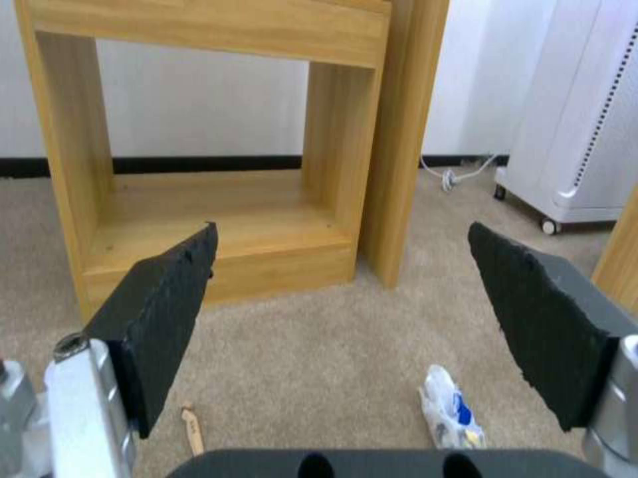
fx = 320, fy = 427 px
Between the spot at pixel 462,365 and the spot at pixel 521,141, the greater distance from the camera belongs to the spot at pixel 521,141.
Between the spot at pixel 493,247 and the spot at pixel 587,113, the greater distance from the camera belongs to the spot at pixel 587,113.
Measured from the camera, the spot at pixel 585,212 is 1.15 meters away.
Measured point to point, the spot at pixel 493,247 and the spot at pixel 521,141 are 1.35 meters apart.
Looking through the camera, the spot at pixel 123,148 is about 1.13 meters away.
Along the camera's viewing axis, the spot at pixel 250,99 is 1.20 meters out.
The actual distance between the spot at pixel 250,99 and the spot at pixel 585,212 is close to 1.26 meters.
